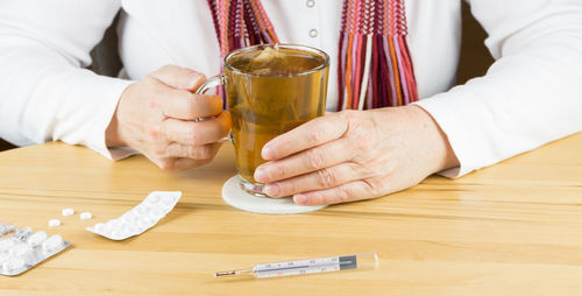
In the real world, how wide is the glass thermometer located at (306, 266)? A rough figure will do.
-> 11 millimeters.
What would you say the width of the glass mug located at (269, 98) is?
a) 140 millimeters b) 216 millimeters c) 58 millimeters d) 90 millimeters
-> d
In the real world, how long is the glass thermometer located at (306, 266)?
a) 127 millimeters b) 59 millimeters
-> a
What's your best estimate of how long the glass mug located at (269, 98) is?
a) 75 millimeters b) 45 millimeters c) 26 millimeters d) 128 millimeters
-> d
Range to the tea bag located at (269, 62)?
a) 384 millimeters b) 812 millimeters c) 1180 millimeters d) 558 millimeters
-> b
